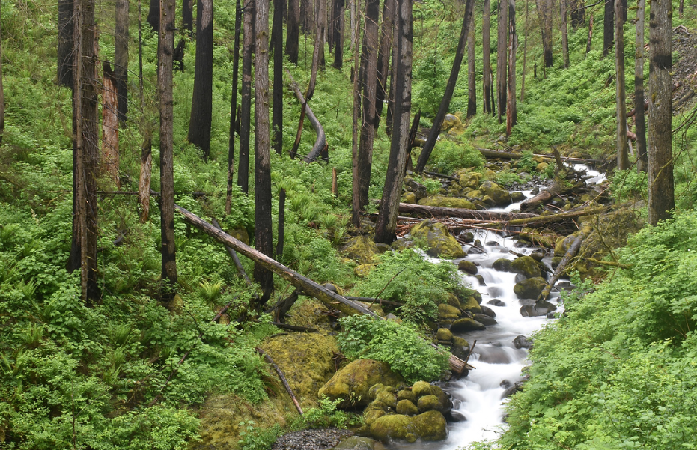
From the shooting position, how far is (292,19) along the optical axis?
27623 mm

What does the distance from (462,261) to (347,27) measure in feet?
96.7

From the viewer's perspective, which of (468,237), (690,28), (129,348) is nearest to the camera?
(129,348)

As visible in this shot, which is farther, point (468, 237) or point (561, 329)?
point (468, 237)

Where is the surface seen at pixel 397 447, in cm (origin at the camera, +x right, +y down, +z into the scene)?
(76, 344, 912)

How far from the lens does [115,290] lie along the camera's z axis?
10050 millimetres

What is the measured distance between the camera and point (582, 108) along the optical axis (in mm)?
28558

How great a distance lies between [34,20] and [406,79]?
899cm

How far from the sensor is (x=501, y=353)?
1223cm

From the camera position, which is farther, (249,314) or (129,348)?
(249,314)

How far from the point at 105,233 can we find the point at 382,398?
231 inches

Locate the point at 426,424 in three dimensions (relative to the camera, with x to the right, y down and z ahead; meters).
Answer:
(1.25, 3.21, 9.55)

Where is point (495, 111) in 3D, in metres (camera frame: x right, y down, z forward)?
(7.72, -5.96, 32.57)

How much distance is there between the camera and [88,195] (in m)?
9.44

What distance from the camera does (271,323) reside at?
11607mm

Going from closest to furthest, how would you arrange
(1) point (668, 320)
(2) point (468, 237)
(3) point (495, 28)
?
1. (1) point (668, 320)
2. (2) point (468, 237)
3. (3) point (495, 28)

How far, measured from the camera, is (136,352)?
30.1 ft

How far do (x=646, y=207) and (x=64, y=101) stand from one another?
1404 centimetres

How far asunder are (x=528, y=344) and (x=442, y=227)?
5913 millimetres

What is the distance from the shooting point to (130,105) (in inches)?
596

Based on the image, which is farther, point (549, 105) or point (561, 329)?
point (549, 105)

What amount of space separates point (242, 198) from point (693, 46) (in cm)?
2216

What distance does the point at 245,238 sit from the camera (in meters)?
13.9
